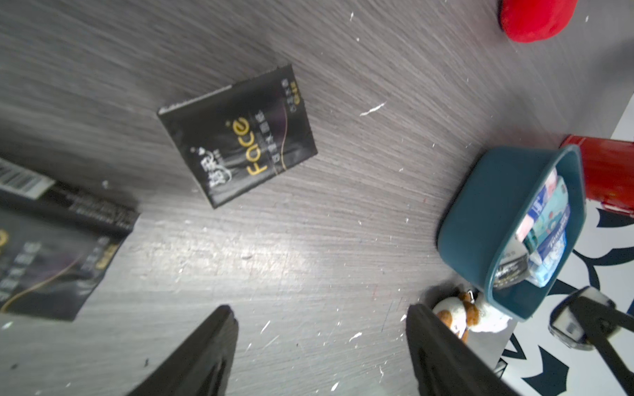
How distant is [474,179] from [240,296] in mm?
249

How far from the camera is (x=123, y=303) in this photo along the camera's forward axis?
127mm

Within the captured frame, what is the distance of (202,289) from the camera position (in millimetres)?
147

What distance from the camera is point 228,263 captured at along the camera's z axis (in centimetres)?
15.0

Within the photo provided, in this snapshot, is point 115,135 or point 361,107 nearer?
point 115,135

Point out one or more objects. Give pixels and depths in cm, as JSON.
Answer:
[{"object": "worktop", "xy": [301, 239], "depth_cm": 17.3}]

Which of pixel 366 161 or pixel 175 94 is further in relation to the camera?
pixel 366 161

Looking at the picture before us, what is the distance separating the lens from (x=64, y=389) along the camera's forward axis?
12.6cm

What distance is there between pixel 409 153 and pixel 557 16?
0.157 meters

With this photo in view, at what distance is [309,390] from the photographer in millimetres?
237

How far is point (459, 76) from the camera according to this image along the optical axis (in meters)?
0.202

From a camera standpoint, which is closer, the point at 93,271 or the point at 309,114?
the point at 93,271

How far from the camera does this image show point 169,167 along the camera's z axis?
0.116m

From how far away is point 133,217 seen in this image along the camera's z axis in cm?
10.5

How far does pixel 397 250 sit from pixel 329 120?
148mm

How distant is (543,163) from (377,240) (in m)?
0.159

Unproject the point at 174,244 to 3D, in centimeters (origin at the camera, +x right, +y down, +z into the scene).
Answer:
(-7.9, 2.3, 13.0)

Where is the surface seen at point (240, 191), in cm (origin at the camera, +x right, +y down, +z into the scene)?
(-3.8, -0.4, 11.6)
